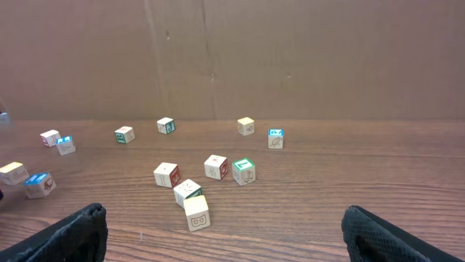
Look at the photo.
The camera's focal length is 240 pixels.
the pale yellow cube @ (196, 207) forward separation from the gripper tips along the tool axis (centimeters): 17
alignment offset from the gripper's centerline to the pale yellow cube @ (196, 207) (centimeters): left 5, then down 15
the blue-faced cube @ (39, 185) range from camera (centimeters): 39
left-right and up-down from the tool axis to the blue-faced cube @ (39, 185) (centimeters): left 32, then down 18
